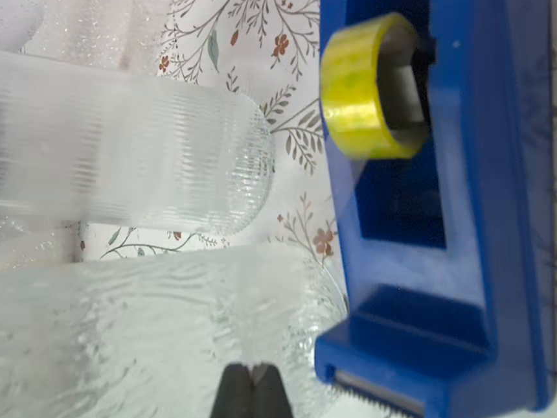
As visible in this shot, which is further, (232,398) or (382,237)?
(382,237)

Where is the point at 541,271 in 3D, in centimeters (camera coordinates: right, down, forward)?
(8.4, 1.7, 15.0)

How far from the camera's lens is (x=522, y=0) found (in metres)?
0.137

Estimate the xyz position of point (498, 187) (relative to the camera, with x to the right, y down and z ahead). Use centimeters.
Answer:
(6.3, -0.7, 13.0)

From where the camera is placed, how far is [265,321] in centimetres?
19.8

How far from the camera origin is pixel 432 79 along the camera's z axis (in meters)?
0.123

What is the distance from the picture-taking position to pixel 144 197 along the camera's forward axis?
22.1 cm

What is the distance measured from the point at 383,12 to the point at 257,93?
13.0 centimetres

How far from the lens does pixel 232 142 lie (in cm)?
24.5

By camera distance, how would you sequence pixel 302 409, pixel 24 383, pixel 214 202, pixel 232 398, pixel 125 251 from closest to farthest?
pixel 232 398 < pixel 24 383 < pixel 302 409 < pixel 214 202 < pixel 125 251

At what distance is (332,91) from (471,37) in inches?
1.58

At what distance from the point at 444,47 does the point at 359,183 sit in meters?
0.050

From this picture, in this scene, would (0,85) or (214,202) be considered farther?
(214,202)

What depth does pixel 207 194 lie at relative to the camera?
0.244 metres

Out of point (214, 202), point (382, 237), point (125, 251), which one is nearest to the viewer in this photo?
point (382, 237)

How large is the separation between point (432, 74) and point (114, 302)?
0.411 feet

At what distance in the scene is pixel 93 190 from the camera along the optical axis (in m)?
0.203

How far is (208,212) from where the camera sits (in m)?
0.250

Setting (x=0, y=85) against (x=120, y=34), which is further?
(x=120, y=34)

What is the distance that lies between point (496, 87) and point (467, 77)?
1.3cm

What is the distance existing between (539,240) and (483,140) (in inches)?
1.72

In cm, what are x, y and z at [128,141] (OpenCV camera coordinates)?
(-7.4, -3.2, 20.7)

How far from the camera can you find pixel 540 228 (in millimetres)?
149
